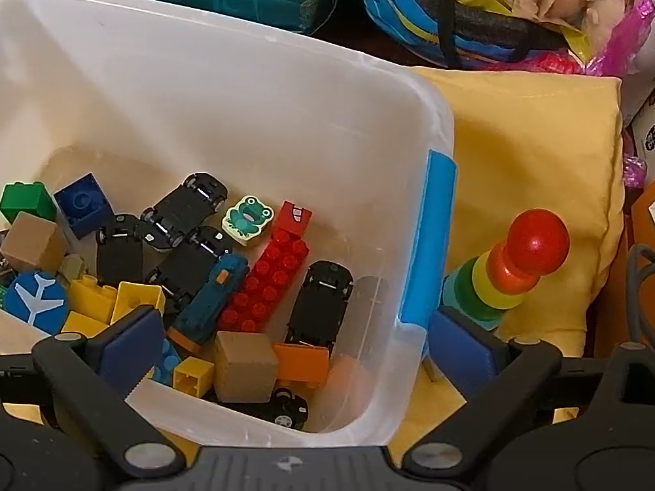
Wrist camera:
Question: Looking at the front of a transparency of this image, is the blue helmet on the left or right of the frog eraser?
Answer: right

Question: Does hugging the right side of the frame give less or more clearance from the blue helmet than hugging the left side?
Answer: less

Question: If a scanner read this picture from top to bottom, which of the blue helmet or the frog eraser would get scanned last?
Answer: the frog eraser

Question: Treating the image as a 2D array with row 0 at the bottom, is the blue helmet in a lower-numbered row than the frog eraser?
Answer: no

